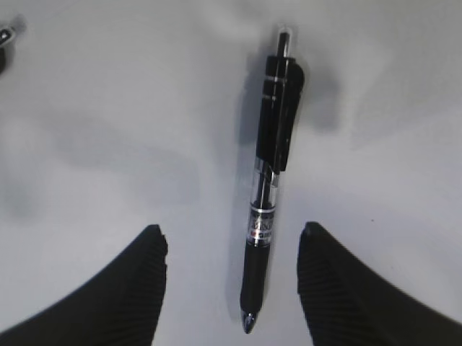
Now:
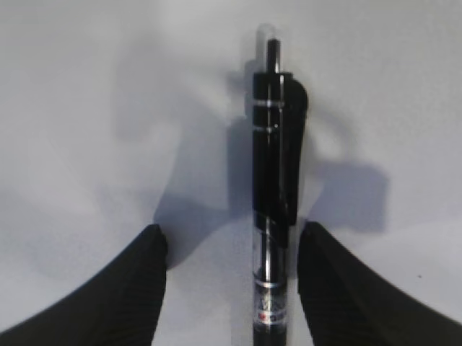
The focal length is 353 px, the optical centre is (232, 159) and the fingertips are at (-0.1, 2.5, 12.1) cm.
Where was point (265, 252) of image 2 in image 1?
[261, 188]
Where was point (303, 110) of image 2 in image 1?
[300, 86]
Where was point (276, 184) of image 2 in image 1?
[274, 138]
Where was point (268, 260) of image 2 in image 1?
[262, 193]
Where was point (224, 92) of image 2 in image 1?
[243, 67]
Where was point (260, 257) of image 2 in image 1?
[257, 191]
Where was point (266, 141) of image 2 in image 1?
[271, 106]
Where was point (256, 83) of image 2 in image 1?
[268, 63]
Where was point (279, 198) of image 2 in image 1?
[275, 148]
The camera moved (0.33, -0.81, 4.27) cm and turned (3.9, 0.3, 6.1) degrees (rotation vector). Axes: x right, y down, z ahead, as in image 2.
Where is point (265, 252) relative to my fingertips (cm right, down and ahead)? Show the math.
Match in image 1: (261, 188)
Lens distortion: small
Corrected for the turn = (261, 188) rotated by (-3.9, -0.3, -6.1) degrees = (264, 209)
Disparity in y = 209 - 252 = -43 px
Pixels from centre = 209 - 159 = 50 px
Depth = (focal length · move down - pixels from centre · move ahead) / disparity = (353 · (-0.81) - 50 · 4.27) / (-43) = (-285.93 - 213.5) / (-43) = -499.43 / (-43) = 11.6 cm
Right of the camera = (x - centre x) · depth / focal length = (265 - 232) · 11.6 / 353 = 1.1 cm
Down from the camera = (y - centre y) · depth / focal length = (252 - 159) · 11.6 / 353 = 3.1 cm
From the fingertips = (right, down, depth) - fingertips = (1.1, 3.1, 11.6) - (-0.1, 2.5, 12.1) = (1.2, 0.6, -0.5) cm
Between the fingers? yes
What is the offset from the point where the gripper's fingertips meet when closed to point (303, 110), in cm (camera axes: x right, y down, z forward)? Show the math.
Match in image 1: (300, 86)
Lens distortion: small, but there's too little parallax to triangulate reliably
Estimated depth ≈ 10.3 cm
Right of the camera = (x - centre x) · depth / focal length = (303 - 232) · 10.3 / 353 = 2.1 cm
Down from the camera = (y - centre y) · depth / focal length = (110 - 159) · 10.3 / 353 = -1.4 cm
From the fingertips = (right, down, depth) - fingertips = (2.1, -1.4, 10.3) - (-0.1, 2.5, 12.1) = (2.2, -3.9, -1.8) cm
Between the fingers? no
